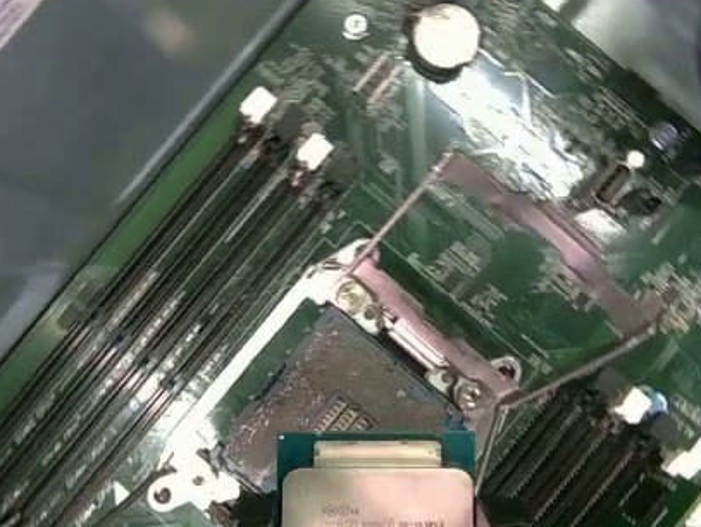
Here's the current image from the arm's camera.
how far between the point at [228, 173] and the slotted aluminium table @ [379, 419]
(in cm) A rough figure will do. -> no slotted aluminium table in this image
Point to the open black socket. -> [322, 398]
